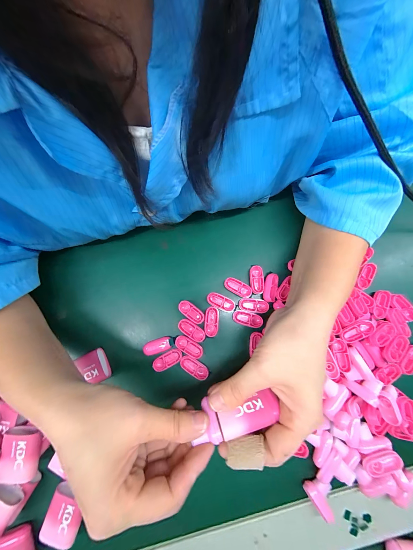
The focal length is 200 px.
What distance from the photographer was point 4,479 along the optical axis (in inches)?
7.56

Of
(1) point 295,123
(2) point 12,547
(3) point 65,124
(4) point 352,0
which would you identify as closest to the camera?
(4) point 352,0

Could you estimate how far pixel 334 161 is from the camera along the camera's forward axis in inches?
7.25

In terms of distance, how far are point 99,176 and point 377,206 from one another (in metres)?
0.24

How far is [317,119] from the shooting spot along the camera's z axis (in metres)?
0.16

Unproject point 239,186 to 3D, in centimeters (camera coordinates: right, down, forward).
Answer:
(3.3, -8.9, 20.4)

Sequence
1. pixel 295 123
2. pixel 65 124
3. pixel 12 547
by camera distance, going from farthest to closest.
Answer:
1. pixel 12 547
2. pixel 295 123
3. pixel 65 124

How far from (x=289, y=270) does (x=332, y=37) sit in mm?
187

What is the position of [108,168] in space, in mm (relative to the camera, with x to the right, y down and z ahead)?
(-84, -92, 175)

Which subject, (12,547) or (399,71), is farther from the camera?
(12,547)

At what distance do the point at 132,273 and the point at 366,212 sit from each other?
257 millimetres

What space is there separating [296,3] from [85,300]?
307 mm

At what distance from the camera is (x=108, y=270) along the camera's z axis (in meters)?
0.26

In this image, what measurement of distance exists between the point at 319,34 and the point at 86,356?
0.33 metres

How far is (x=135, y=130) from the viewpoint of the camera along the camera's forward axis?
166 mm

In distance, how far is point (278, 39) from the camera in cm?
12.6

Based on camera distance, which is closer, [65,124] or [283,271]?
[65,124]

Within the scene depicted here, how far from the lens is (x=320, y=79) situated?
14.1 centimetres

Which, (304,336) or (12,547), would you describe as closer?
(304,336)

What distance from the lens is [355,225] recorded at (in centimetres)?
17.8

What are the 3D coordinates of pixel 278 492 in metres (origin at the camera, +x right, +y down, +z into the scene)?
(0.076, 0.231, 0.216)

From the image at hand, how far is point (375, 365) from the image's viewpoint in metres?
0.22

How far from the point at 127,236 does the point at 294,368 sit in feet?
0.77
